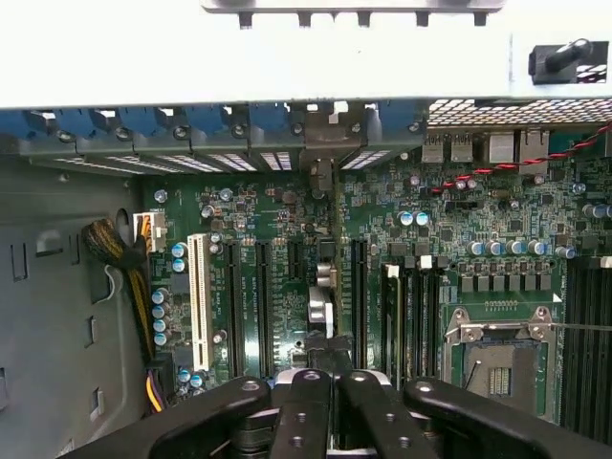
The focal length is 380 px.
In this image, the depth of point <200, 183> is roughly 24.0 centimeters.
The distance from the camera to point <407, 361> is 25.0 centimeters.
The direct distance between point <407, 361> and point <496, 71> works out to 20.3 centimeters.
The real-world distance between point <74, 386> and point <496, 52> is approximately 21.0 centimeters.
